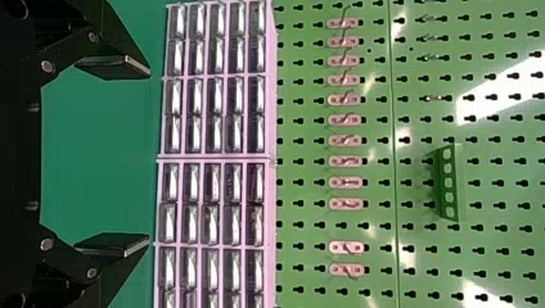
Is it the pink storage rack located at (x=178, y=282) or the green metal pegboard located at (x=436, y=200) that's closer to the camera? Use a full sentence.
Of the pink storage rack located at (x=178, y=282) and the green metal pegboard located at (x=436, y=200), the shallower in depth is the pink storage rack.
